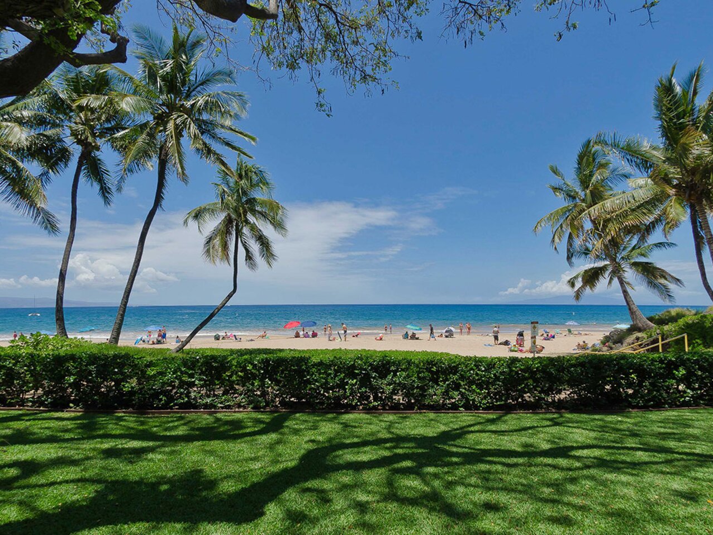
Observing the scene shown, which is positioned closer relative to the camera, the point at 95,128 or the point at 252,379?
the point at 252,379

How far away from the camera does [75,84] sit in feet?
43.3

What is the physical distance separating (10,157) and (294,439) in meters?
14.2

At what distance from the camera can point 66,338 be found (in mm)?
9773

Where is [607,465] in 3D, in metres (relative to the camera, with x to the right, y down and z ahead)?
(3.14, 2.49, 4.31)

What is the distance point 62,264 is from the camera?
1236cm

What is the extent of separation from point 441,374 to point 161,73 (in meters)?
13.0

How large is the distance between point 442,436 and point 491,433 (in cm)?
86

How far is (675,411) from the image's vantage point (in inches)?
269

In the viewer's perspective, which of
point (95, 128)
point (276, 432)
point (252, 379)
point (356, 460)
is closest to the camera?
point (356, 460)

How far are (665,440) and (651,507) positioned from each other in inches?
99.4

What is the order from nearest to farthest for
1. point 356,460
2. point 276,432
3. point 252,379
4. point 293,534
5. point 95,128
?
point 293,534
point 356,460
point 276,432
point 252,379
point 95,128

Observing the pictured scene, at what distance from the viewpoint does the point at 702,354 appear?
7.48 metres

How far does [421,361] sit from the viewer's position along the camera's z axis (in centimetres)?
712

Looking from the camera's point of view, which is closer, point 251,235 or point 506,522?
point 506,522

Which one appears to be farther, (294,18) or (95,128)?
(95,128)

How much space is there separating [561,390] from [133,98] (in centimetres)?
1393

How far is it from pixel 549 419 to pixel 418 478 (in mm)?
3764

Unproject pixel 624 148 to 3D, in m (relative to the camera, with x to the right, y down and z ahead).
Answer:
(11.34, -5.04, 14.63)

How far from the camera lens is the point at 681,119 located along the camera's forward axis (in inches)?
527

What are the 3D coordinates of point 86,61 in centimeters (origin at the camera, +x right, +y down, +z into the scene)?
(-288, -219, 357)

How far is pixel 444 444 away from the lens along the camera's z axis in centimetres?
505

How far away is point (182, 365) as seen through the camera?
7.03 m
